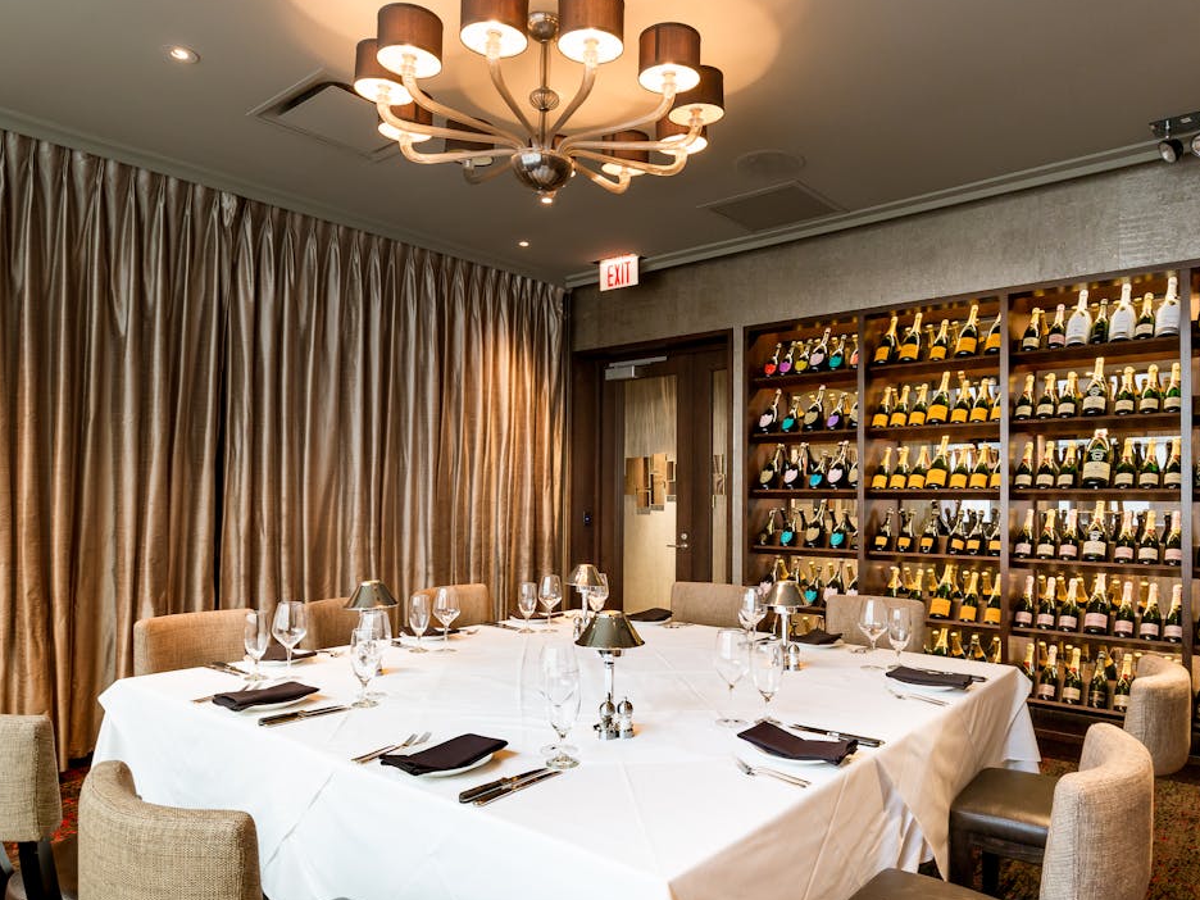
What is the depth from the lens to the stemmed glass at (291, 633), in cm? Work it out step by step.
Edge pixels: (290, 600), (290, 666)
True size parallel to the image plane: about 18.4 cm
Size in pixels = 666 - 600 = 66 px
Focal length: about 830 px
Distance = focal length * true size / size in pixels = 830 * 18.4 / 66 = 231.4 cm
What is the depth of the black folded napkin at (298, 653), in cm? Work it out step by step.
Edge pixels: (269, 643), (315, 656)
True size parallel to the image plane: about 15.1 cm
Size in pixels = sqrt((315 - 269)^2 + (656 - 643)^2) = 48 px
Distance = focal length * true size / size in pixels = 830 * 15.1 / 48 = 261.1 cm
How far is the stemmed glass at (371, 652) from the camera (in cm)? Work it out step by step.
Edge pixels: (369, 610), (369, 706)
True size parallel to the image plane: about 24.1 cm
Size in pixels = 706 - 610 = 96 px
Distance = focal length * true size / size in pixels = 830 * 24.1 / 96 = 208.4 cm
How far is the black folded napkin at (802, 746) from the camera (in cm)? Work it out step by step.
Edge pixels: (737, 733), (848, 757)
True size parallel to the image plane: about 22.8 cm
Size in pixels = sqrt((848 - 737)^2 + (757 - 733)^2) = 114 px
Distance = focal length * true size / size in pixels = 830 * 22.8 / 114 = 166.0 cm
